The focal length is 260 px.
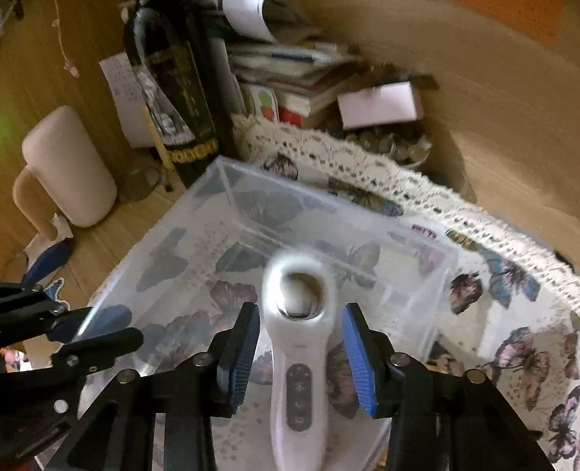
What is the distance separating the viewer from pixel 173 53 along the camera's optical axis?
0.15 meters

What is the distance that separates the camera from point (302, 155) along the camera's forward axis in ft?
0.81

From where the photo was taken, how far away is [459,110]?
8.28 inches

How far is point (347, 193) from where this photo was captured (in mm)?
244

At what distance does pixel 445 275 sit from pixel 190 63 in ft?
0.77

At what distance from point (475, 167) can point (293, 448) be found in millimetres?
321

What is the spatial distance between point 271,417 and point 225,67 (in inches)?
10.74

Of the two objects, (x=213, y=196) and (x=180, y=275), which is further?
(x=180, y=275)

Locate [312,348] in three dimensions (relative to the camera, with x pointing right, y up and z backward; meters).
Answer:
(0.013, -0.066, -0.143)

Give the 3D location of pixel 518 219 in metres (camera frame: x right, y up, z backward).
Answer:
(0.283, 0.025, -0.231)

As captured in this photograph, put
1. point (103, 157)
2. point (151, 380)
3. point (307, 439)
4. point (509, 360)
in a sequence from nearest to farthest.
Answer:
point (151, 380) → point (307, 439) → point (509, 360) → point (103, 157)

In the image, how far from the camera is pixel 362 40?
22.0cm

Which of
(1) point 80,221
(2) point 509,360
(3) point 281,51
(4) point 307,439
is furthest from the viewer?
(1) point 80,221

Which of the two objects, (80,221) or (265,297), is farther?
(80,221)

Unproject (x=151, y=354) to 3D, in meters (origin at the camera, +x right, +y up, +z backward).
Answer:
(-0.110, -0.091, -0.167)

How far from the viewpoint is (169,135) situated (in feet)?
0.69

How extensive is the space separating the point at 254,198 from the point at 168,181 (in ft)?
0.58

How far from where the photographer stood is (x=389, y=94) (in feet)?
0.62

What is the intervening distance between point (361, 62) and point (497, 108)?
151mm

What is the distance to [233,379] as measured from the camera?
68 mm

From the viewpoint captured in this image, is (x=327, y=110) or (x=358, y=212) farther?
(x=327, y=110)

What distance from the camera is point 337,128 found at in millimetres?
233

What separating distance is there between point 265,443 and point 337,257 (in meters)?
0.15
